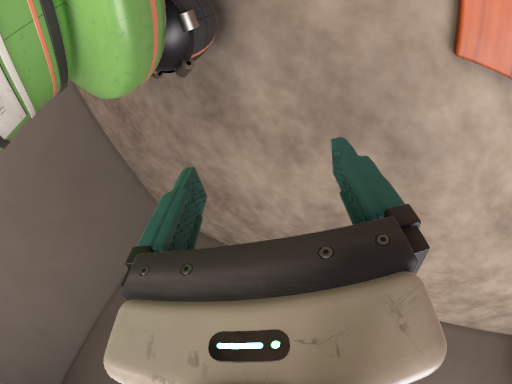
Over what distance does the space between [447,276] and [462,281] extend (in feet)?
0.302

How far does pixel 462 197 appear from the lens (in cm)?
37.7

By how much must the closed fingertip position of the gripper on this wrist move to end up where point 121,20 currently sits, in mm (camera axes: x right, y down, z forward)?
(-167, -189, 21)

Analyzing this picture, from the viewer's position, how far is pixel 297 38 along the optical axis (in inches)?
13.34

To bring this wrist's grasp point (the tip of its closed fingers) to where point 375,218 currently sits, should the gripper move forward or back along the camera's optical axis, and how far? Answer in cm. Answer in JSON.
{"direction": "back", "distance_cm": 7.4}

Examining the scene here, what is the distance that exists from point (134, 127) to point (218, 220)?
734 millimetres

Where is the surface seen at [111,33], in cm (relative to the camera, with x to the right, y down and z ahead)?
(-18.2, -20.0, 18.7)

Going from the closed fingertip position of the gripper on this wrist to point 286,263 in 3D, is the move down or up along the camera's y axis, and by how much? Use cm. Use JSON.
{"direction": "down", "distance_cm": 3.6}

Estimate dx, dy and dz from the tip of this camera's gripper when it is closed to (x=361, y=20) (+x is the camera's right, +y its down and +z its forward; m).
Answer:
(0.165, -0.263, 0.103)

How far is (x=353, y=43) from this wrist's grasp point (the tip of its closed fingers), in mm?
322

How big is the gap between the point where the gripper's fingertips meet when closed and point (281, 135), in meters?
0.434

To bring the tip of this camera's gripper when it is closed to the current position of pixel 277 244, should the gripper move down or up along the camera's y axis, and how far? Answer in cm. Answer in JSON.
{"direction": "down", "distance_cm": 3.2}

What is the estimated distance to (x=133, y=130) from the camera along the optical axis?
3.226ft

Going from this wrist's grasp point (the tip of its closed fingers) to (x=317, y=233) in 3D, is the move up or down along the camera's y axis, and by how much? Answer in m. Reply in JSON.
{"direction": "down", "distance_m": 0.029}

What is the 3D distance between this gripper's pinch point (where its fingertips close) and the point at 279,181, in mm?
576

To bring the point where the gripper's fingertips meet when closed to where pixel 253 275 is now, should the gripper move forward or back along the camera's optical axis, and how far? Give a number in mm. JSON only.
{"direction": "back", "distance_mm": 94}

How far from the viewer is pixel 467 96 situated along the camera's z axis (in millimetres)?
235

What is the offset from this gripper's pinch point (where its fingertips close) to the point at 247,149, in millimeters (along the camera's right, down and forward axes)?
(-32, -115, 524)

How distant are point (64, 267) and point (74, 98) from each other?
117.2 centimetres

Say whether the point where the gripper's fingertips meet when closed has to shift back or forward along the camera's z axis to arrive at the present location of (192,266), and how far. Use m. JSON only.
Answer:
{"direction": "back", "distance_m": 0.086}
